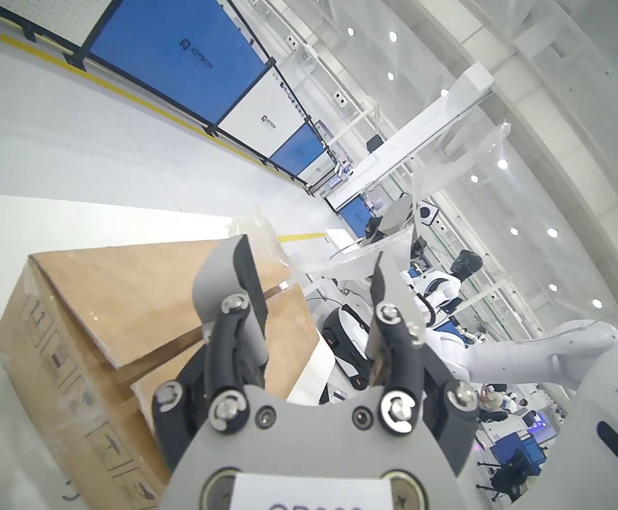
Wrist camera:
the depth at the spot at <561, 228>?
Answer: ~3969 millimetres
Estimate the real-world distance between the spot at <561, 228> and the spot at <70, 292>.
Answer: ~6120 millimetres
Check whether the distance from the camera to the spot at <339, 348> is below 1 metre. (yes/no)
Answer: No
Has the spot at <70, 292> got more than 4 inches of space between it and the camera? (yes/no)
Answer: Yes
